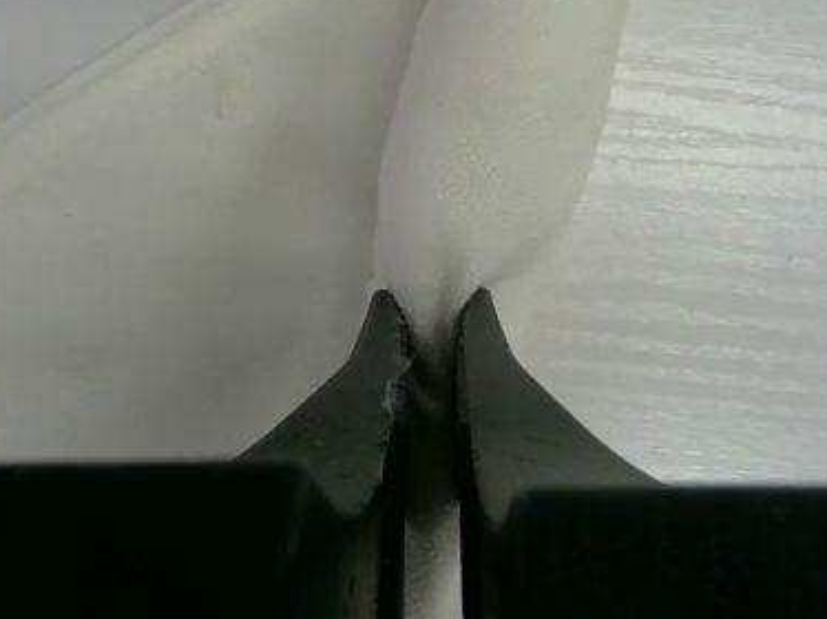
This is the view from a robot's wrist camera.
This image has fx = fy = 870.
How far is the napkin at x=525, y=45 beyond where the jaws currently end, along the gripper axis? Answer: 4 centimeters
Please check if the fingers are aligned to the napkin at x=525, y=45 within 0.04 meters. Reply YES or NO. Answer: YES
